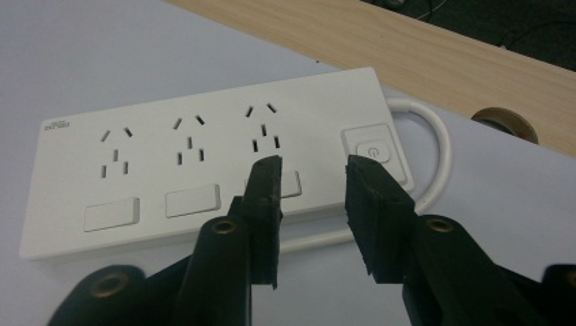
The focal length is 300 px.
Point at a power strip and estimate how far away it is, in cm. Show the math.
Pixel: (204, 169)
Opposite edges: (31, 184), (448, 132)
Span in the image = √((448 − 31)² + (184 − 132)²) = 420 px
True span ≈ 25.2 cm
Depth = focal length × true span / span in the image = 300 × 25.2 / 420 = 18.0 cm
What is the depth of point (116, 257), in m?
0.174
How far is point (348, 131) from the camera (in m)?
0.171
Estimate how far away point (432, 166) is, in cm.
18.8
